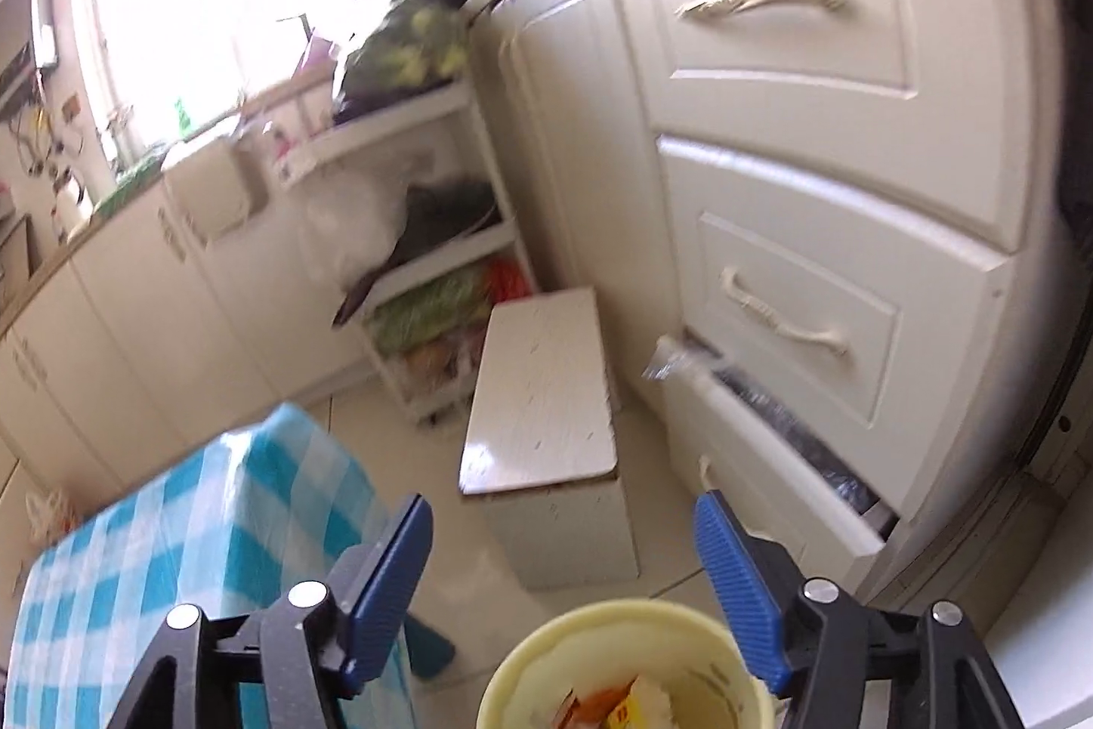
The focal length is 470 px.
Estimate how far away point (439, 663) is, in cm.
54.9
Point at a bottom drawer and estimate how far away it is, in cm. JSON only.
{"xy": [721, 446], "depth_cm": 45.6}
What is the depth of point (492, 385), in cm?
59.4
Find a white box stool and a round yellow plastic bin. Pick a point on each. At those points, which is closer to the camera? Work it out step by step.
White box stool: pixel (541, 456), depth ~ 48.4 cm
Round yellow plastic bin: pixel (595, 647), depth ~ 37.0 cm
Comparison: 37.0 < 48.4
Answer: round yellow plastic bin
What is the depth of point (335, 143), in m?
0.595
